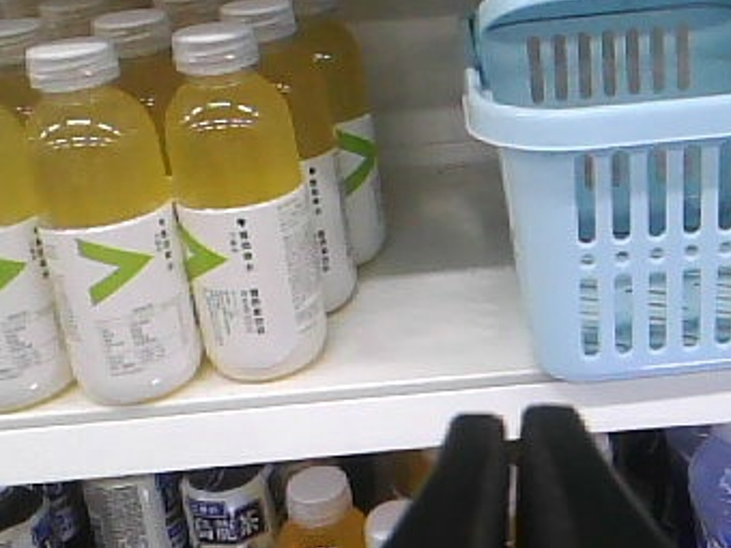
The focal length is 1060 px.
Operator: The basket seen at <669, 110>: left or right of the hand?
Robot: right
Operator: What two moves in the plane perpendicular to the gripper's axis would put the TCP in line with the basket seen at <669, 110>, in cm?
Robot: right by 7.6 cm, then down by 5.4 cm
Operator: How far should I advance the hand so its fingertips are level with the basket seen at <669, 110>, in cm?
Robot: 34.2 cm
